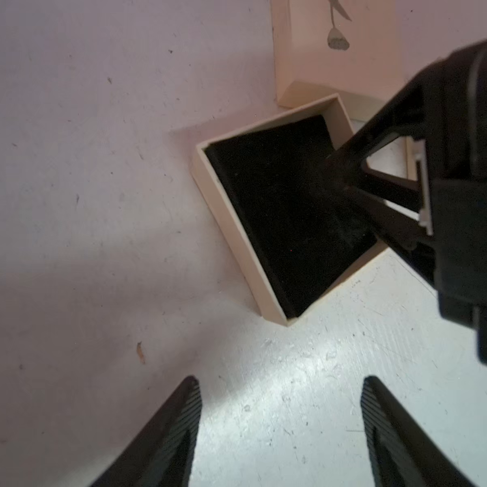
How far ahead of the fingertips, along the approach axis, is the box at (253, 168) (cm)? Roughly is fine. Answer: 7 cm.
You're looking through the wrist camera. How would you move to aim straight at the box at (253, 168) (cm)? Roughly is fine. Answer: Left: 1 cm; up: 6 cm.
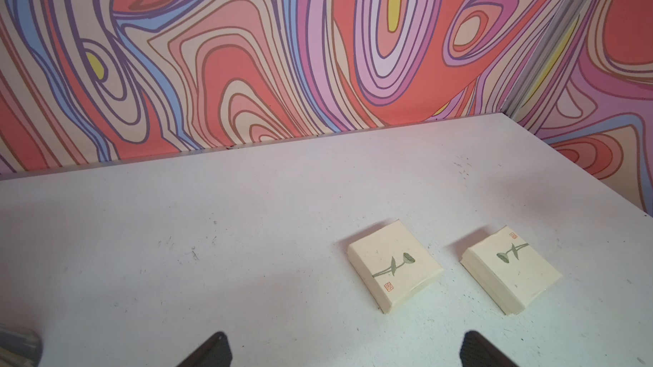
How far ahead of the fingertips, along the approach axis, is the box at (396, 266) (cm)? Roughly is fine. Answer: 17 cm.
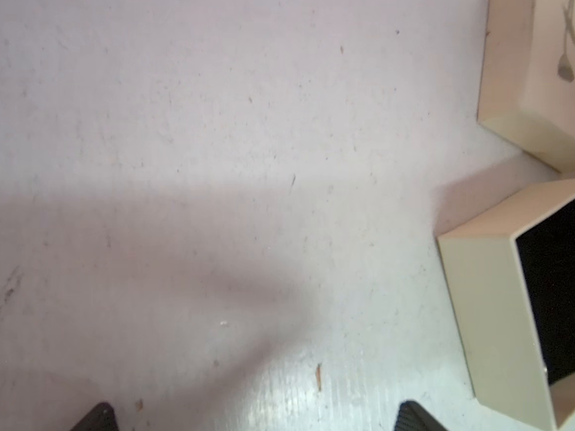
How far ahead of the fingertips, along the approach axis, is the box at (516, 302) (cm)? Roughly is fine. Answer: 5 cm.
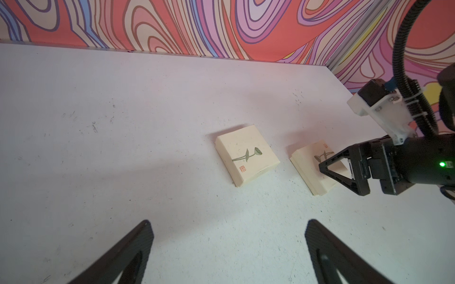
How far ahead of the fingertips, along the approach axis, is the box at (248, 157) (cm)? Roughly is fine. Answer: 17 cm.
